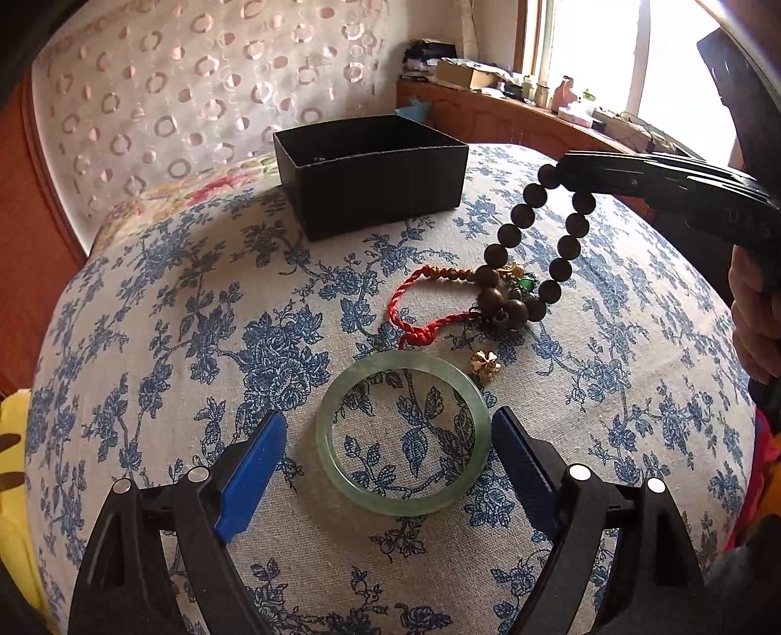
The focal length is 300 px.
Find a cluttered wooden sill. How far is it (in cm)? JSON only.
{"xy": [512, 97], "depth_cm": 121.6}
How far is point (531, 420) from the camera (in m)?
0.122
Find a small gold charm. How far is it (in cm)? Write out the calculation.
Position in the image: (483, 364)
Opposite edges: (474, 352), (494, 376)
Apparent size = sqrt((494 - 474)^2 + (376 - 352)^2) = 31 px
True size ≈ 1.5 cm
Depth = focal length * true size / apparent size = 300 * 1.5 / 31 = 14.5 cm
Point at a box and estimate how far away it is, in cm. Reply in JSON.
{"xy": [371, 172], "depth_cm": 17.3}
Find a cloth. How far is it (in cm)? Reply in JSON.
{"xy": [195, 342], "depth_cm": 14.5}
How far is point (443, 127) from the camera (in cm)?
153.5
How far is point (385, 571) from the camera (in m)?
0.084
